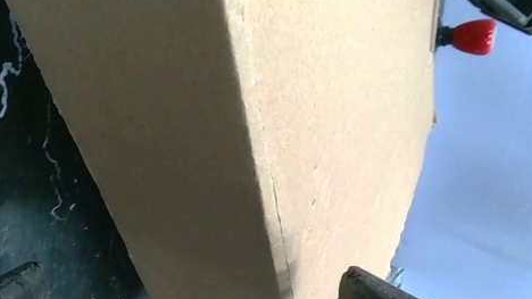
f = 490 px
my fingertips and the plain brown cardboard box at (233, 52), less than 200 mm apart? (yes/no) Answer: yes
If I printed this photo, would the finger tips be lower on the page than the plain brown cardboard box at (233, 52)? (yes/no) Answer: yes
